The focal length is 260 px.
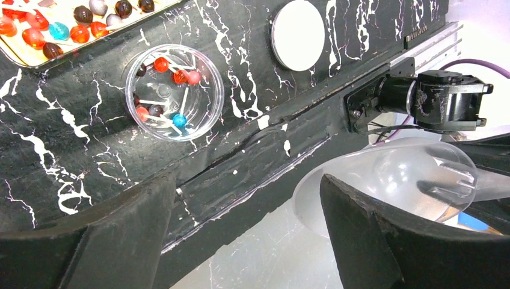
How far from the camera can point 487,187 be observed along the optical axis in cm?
16.4

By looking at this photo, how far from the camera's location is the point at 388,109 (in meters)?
0.455

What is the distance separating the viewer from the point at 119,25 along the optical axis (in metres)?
0.216

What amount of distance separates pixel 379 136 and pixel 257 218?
0.981 feet

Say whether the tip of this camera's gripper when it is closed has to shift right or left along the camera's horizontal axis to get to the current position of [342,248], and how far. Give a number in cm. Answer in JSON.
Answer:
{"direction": "right", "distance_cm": 4.3}

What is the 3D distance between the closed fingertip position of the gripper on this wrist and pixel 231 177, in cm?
20.3

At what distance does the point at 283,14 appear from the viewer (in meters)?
0.318

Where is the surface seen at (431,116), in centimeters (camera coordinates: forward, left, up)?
(37.3, -26.3, 4.4)

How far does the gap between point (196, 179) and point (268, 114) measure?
5.20 inches

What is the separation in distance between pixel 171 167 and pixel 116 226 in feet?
0.739

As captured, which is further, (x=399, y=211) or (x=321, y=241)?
(x=321, y=241)

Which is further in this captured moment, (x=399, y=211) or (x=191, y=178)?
(x=191, y=178)

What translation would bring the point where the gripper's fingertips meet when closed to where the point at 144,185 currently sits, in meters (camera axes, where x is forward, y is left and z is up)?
(-0.029, 0.047, 0.000)

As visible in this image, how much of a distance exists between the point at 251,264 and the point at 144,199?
1.132 ft

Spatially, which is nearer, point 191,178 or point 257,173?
point 191,178

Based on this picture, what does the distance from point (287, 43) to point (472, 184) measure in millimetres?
247

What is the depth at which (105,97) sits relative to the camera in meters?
0.245

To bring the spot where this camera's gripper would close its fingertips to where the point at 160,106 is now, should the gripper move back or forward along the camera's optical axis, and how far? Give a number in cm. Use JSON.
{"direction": "forward", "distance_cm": 11.3}

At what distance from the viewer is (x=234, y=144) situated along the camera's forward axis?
34.5 centimetres

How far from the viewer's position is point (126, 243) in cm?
9.2

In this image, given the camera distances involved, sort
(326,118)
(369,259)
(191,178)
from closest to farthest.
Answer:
(369,259) → (191,178) → (326,118)

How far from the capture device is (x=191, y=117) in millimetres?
294

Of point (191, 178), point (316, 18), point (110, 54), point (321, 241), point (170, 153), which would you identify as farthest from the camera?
point (321, 241)

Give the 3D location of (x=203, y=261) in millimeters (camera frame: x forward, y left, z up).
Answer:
(356, 64, -157)

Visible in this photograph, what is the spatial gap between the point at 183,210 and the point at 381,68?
410mm

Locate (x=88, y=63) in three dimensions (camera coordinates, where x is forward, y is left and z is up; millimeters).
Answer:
(231, 145, 75)

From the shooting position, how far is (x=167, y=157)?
0.963ft
